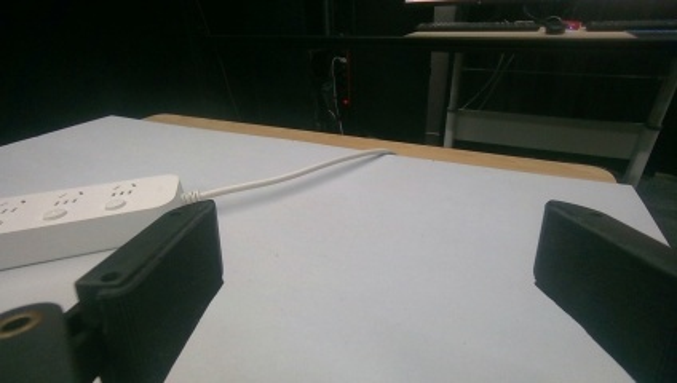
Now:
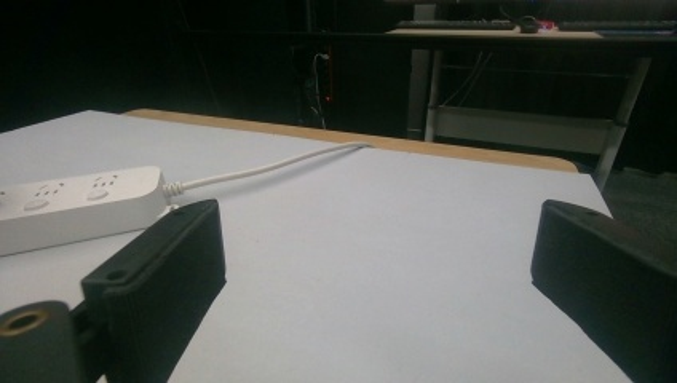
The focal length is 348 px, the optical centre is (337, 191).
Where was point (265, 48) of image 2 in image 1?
[284, 52]
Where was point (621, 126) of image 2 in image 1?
[654, 130]
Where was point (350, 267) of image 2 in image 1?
[375, 286]
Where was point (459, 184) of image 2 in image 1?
[488, 195]
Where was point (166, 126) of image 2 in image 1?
[186, 132]
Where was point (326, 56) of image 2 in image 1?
[344, 59]
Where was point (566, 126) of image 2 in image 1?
[592, 130]
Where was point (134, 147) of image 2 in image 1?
[154, 153]
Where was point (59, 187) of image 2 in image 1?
[79, 196]
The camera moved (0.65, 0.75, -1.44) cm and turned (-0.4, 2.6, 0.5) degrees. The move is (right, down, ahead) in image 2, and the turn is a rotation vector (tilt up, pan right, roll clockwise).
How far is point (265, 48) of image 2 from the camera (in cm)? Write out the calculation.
Same point in image 1: (284, 52)
Lens distortion: small
Without the rotation = (284, 52) rotated by (0.4, -2.6, -0.5) degrees = (266, 49)
Disparity in x = 266 − 265 = 1 px, too small to triangulate
Depth ≈ 161.1 cm
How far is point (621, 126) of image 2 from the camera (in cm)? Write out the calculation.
Same point in image 1: (654, 130)
Lens distortion: small
Without the rotation = (654, 130) rotated by (0.4, -2.6, -0.5) degrees = (626, 127)
Disparity in x = 626 − 621 = 5 px, too small to triangulate
Depth ≈ 141.2 cm
